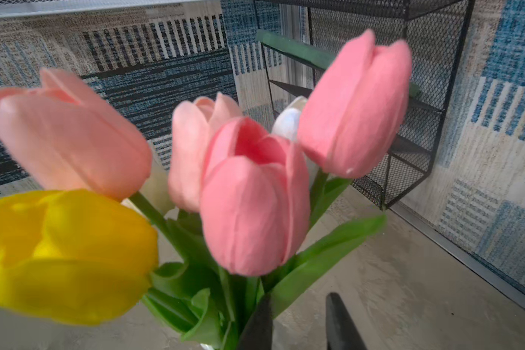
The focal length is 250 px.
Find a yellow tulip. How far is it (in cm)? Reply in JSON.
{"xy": [74, 253], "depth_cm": 6.2}
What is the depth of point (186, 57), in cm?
53.0
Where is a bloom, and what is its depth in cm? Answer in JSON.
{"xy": [255, 187], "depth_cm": 6.3}
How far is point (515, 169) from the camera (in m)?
0.34
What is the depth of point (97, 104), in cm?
8.4
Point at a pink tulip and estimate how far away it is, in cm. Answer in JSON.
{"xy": [62, 131], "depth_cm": 7.4}
